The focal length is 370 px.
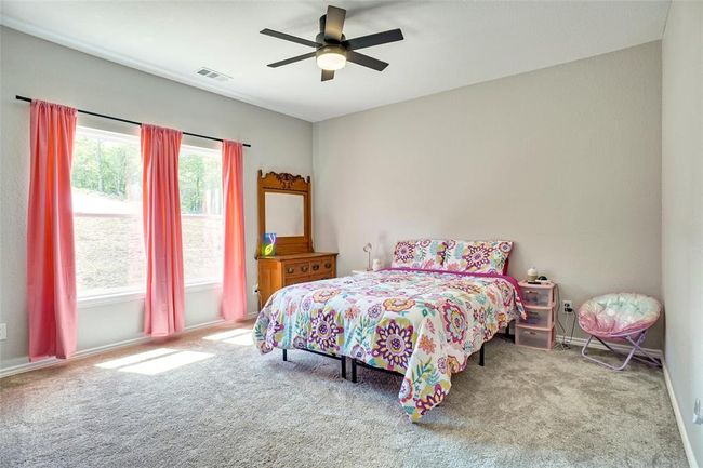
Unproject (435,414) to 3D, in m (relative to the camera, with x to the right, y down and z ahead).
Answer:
(0.53, 1.14, 2.33)

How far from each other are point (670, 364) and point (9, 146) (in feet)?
17.6

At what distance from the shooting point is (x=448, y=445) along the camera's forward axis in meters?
2.00

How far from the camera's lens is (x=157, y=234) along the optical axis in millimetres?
3830

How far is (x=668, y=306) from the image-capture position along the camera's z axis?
9.18 feet

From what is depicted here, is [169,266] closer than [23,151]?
No

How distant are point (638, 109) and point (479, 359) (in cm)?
269

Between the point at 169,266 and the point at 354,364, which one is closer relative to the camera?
the point at 354,364

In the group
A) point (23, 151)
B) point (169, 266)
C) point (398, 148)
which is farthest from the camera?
point (398, 148)

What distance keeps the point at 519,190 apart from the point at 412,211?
1.33 meters

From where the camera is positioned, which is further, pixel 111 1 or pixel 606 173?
pixel 606 173

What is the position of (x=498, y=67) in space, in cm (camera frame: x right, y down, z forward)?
(153, -173, 386)

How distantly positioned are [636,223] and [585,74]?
1.52m

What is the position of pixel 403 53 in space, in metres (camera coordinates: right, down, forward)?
(0.50, -1.72, 3.52)

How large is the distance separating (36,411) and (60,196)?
1739 mm

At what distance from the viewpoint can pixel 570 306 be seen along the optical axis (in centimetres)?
371

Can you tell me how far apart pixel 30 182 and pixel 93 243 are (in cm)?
75

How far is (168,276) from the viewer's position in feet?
12.8

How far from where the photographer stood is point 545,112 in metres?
3.87

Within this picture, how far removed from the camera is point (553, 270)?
3.84 metres

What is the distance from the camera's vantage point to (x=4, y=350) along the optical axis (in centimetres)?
300

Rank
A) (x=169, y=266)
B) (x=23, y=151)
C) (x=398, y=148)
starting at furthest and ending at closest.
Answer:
(x=398, y=148)
(x=169, y=266)
(x=23, y=151)

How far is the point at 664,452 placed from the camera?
1928 millimetres
